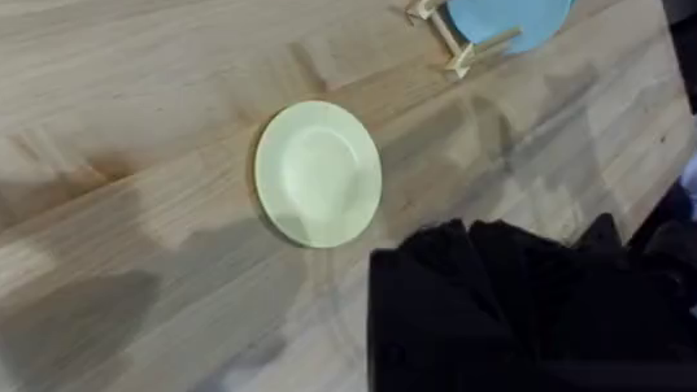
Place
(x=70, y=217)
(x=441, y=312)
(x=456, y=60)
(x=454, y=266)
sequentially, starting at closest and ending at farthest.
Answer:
(x=441, y=312) → (x=454, y=266) → (x=70, y=217) → (x=456, y=60)

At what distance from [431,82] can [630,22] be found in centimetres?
47.9

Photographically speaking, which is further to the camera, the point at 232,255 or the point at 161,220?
the point at 232,255

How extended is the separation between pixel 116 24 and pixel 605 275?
305 millimetres

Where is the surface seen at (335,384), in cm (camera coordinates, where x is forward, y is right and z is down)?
(36.7, -1.0, 14.6)

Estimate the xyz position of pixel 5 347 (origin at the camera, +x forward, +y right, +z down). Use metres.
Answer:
(0.252, -0.180, 0.079)

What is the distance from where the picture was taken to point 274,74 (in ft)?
1.19

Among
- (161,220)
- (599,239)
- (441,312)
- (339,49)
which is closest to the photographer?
(441,312)

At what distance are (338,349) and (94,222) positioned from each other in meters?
0.20

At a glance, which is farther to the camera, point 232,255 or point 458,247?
point 232,255

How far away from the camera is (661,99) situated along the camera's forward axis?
2.552ft

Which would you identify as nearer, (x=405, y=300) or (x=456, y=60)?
(x=405, y=300)

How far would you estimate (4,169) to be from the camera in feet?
0.85

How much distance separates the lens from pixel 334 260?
1.237 feet

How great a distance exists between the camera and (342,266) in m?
0.38

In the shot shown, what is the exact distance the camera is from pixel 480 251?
0.17m

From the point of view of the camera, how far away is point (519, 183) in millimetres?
530

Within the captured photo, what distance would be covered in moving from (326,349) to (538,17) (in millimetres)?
346

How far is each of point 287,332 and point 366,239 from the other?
10.1 cm

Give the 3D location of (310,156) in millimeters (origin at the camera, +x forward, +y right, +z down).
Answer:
(371, -29, -31)

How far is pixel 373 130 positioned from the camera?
41.3 centimetres

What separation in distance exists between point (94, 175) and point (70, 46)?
0.258 feet

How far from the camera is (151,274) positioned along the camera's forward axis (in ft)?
0.98
